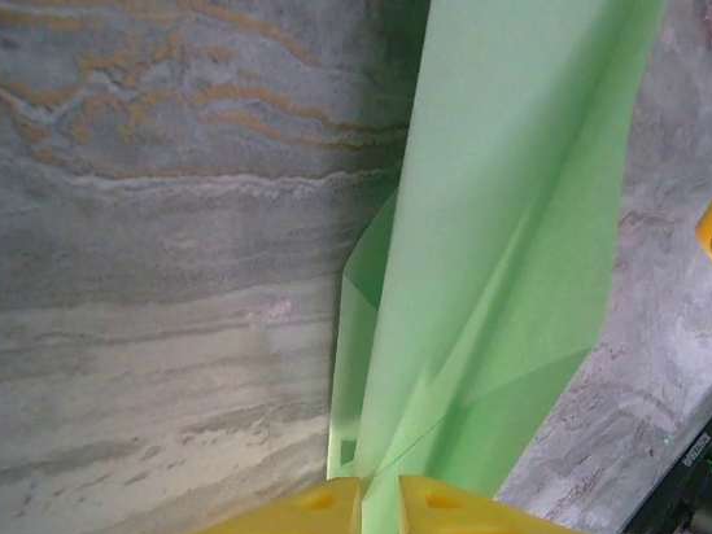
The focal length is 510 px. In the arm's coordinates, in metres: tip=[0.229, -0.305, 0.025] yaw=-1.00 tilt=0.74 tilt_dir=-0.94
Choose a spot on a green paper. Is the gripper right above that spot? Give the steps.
Green paper: at (471, 323)
Spot straight below the gripper: (338, 472)
Gap right in the image ≈ 0.039 m
Gap up in the image ≈ 0.020 m
Image right, in the arm's axes = (cos(yaw), sin(yaw)) = (cos(-1.00), sin(-1.00)) = (0.540, -0.841)
Image up, in the arm's axes = (-sin(yaw), cos(yaw)) = (0.841, 0.540)
Move = gap right × image right + gap up × image up = 0.039 × (0.540, -0.841) + 0.020 × (0.841, 0.540) = (0.038, -0.022) m
Goal = tip + move = (0.229, -0.305) + (0.038, -0.022) = (0.267, -0.327) m
Length of the move = √(0.038² + (-0.022)²) = 0.044 m
Lined up (within 0.02 m)? 0.044 ≥ 0.02, so no
